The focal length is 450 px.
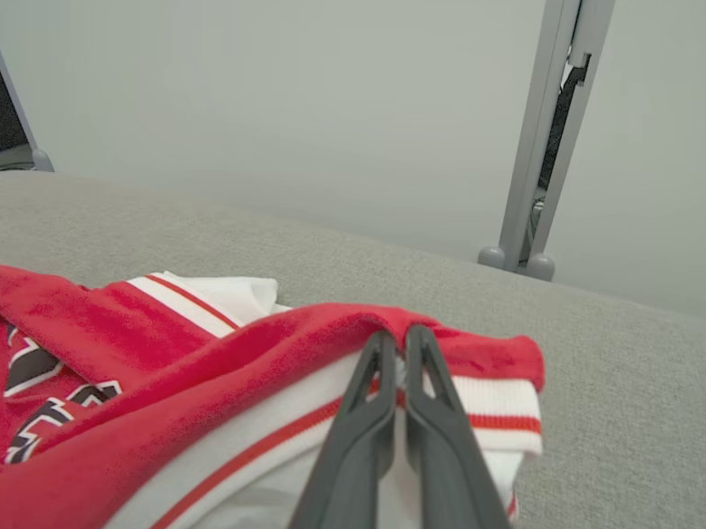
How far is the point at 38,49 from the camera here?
0.88m

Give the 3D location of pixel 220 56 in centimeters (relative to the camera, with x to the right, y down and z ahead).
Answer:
(-19.7, -31.0, 71.7)

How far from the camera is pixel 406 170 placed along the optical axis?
26.29 inches

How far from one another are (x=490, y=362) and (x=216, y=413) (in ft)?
0.24

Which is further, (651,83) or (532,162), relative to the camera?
(532,162)

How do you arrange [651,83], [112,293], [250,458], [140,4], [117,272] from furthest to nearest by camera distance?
[140,4]
[651,83]
[117,272]
[112,293]
[250,458]

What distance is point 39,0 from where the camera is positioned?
817 millimetres

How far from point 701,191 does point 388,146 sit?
1.337ft

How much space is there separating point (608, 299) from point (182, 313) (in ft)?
1.04

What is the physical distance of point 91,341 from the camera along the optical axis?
21.4 cm

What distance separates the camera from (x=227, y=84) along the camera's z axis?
0.73 metres

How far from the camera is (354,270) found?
1.199 feet

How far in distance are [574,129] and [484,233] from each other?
18.5 cm

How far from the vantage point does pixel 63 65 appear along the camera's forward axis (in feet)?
2.86

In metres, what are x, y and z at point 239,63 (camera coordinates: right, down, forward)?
(-0.167, -0.297, 0.708)

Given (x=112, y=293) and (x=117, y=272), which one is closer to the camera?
(x=112, y=293)

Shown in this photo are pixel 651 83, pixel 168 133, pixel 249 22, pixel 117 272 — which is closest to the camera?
pixel 117 272

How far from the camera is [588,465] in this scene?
0.663 ft

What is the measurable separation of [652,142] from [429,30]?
0.30 metres

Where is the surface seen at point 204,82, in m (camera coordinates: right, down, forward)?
(-0.232, -0.284, 0.752)

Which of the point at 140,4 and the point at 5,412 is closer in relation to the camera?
the point at 5,412

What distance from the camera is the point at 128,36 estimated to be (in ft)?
2.54

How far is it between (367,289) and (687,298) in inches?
19.79
